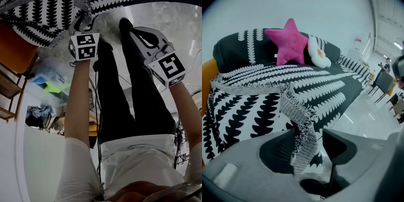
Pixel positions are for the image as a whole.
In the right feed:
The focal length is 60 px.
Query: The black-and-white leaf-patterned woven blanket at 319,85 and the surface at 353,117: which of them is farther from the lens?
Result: surface at 353,117
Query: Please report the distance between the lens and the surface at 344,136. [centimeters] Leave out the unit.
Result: 5.8
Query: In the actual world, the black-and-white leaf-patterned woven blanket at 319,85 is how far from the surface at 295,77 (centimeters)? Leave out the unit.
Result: 11.0
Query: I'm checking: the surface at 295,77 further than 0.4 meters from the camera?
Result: no
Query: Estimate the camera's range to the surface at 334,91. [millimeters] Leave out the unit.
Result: 250
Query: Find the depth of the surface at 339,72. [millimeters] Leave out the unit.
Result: 465
